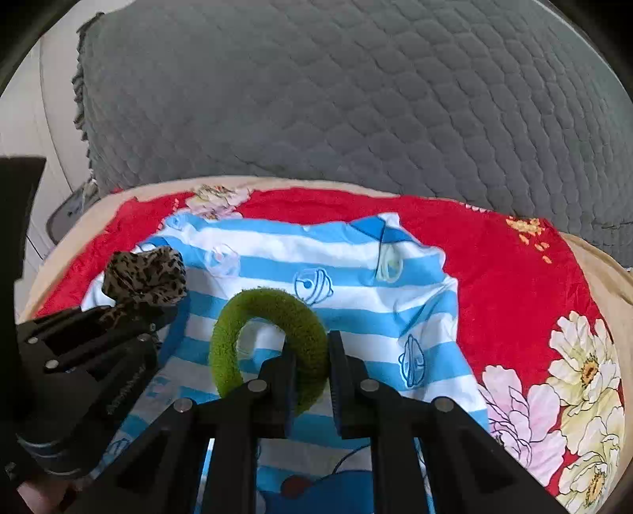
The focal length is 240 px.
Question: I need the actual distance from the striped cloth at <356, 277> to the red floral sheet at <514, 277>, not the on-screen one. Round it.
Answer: 19 cm

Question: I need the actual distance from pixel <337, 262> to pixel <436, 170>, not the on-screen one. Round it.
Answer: 29 cm

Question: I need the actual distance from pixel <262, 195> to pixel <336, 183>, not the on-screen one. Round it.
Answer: 13 cm

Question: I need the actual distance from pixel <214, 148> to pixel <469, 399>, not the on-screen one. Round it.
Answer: 50 cm

